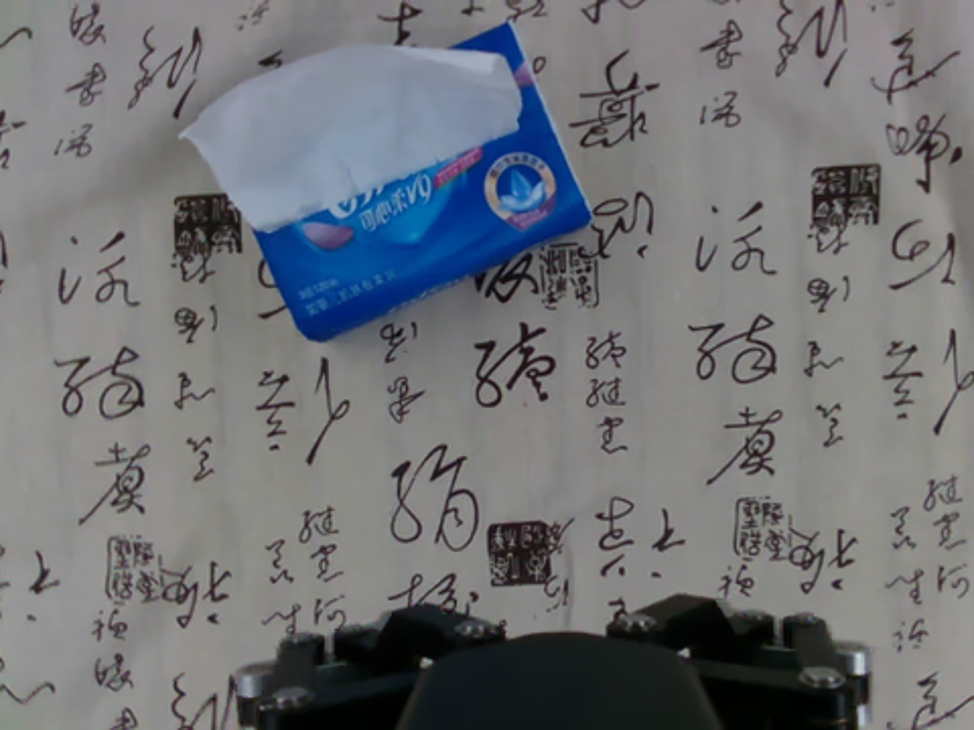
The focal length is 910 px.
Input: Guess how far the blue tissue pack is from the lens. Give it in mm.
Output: Roughly 387 mm.
